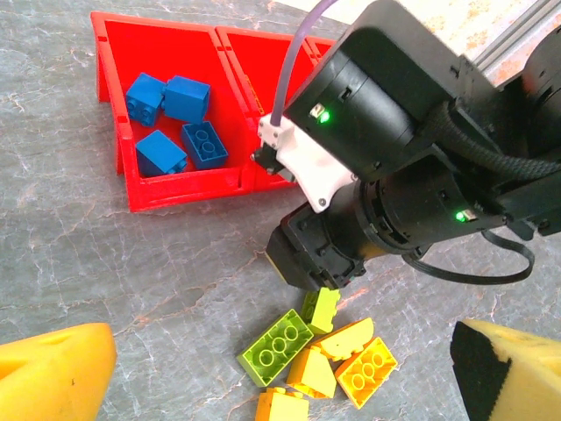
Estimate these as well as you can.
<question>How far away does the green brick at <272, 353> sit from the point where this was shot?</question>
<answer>Around 29.2 centimetres.</answer>
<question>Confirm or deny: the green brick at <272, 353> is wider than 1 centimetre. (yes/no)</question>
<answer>yes</answer>
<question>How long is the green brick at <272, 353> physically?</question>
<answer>It comes to about 6.6 centimetres.</answer>
